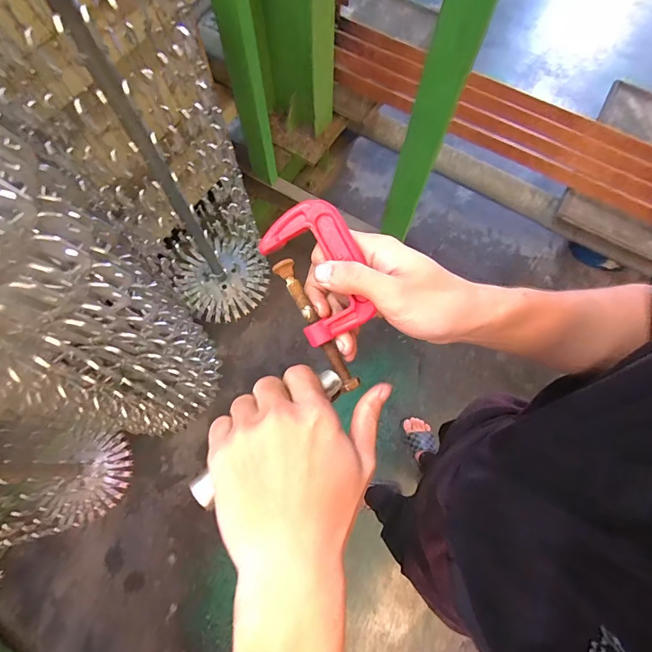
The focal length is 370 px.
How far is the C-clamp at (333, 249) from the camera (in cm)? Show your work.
Edge pixels: (272, 224), (358, 384)
Physical size ≈ 12.6 cm
Apparent size = √((358 − 272)² + (384 − 224)²) = 182 px
Distance = focal length × physical size / apparent size = 370 × 12.6 / 182 = 25.6 cm
